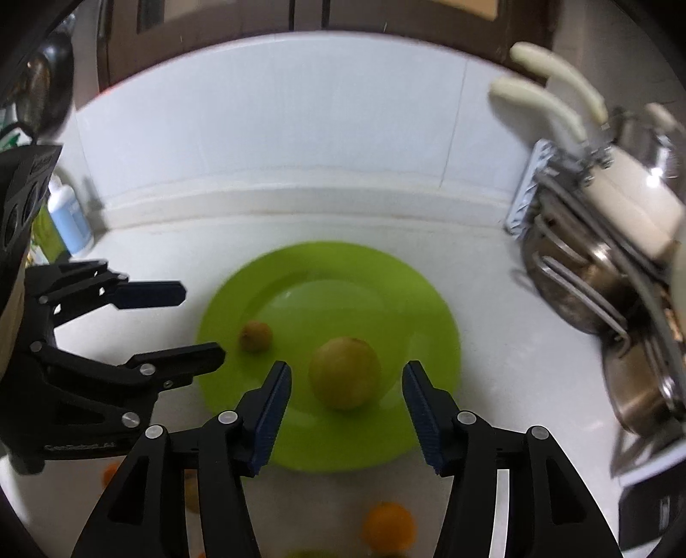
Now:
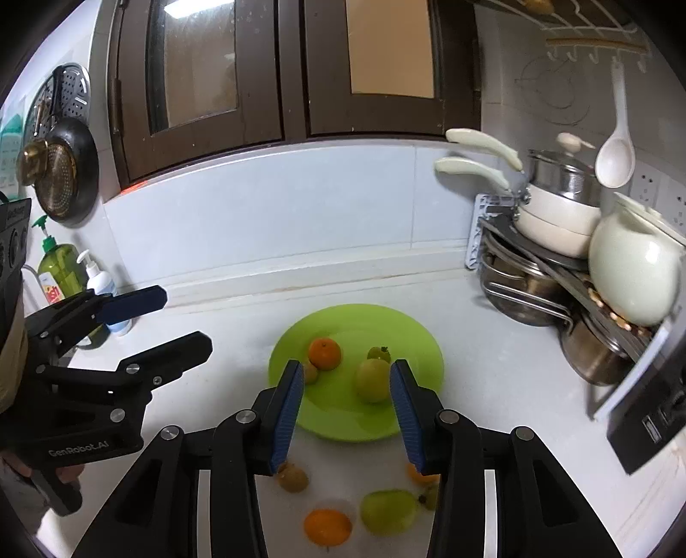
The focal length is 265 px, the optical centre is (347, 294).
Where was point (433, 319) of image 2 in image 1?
[455, 286]
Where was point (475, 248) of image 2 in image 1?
[522, 207]
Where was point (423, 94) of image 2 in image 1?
[482, 9]
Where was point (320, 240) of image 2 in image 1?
[319, 153]
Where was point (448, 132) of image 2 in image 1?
[515, 48]
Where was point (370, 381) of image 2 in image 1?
[336, 376]
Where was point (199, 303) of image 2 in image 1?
[164, 223]
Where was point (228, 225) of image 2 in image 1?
[202, 126]
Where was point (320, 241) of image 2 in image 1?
[319, 154]
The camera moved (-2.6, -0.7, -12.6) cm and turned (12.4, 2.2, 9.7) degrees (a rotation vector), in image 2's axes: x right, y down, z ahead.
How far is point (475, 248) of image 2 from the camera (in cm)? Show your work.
Match in image 1: (522, 207)
Lens distortion: too large to triangulate
Depth by eye ≈ 47.6 cm
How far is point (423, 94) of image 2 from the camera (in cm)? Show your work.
Match in image 1: (482, 9)
Lens distortion: too large to triangulate
Depth by eye ≈ 39.6 cm
